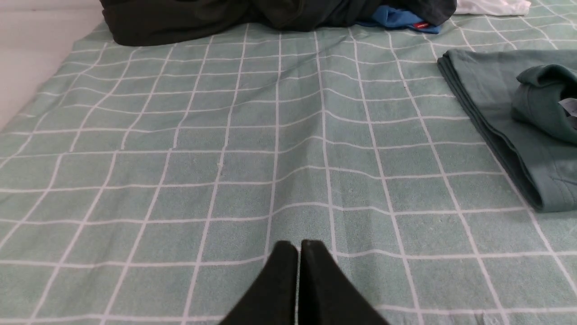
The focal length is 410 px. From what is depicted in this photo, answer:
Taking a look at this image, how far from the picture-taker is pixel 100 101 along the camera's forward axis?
44.4 centimetres

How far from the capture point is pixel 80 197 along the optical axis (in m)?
0.33

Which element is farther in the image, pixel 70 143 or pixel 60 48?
pixel 60 48

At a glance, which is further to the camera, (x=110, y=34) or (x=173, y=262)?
(x=110, y=34)

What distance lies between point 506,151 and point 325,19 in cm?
31.7

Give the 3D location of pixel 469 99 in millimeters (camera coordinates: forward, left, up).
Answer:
(401, -175, 66)

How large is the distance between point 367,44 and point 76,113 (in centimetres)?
34.7

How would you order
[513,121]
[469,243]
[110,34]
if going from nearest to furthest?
[469,243]
[513,121]
[110,34]

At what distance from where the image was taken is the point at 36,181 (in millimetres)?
347

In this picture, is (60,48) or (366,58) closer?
(366,58)

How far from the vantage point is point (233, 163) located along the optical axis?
351 millimetres

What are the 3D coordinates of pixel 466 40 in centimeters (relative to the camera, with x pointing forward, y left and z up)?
(51.5, -22.2, 16.0)

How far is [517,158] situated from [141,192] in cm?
30.5

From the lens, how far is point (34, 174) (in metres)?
0.35

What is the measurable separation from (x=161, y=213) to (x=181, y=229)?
26mm

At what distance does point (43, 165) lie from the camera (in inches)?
14.26

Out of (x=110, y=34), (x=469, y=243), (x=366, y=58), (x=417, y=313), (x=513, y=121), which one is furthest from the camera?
(x=110, y=34)

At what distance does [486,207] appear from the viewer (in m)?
0.30

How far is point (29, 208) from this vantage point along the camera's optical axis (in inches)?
12.68

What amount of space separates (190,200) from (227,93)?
0.17m

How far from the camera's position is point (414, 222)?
0.949 ft

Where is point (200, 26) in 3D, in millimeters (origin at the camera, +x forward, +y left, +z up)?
(560, 123, 193)

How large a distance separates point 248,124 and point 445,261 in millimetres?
218
